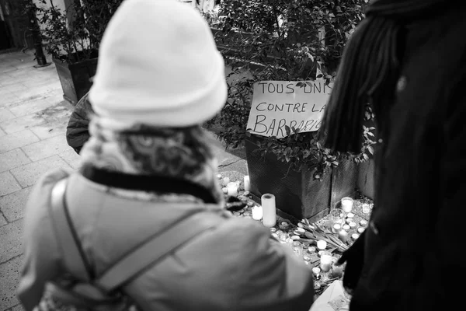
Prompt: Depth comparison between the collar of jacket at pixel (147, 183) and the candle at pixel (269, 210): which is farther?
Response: The candle

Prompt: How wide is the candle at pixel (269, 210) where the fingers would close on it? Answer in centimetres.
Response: 5.5 cm

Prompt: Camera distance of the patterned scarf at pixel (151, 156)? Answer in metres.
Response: 1.058 m

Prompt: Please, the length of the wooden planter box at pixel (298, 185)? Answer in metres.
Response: 0.455 m

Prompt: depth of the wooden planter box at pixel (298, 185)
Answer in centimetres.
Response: 228.0 cm

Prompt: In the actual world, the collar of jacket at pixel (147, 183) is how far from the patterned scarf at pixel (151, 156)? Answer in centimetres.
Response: 5.1 cm

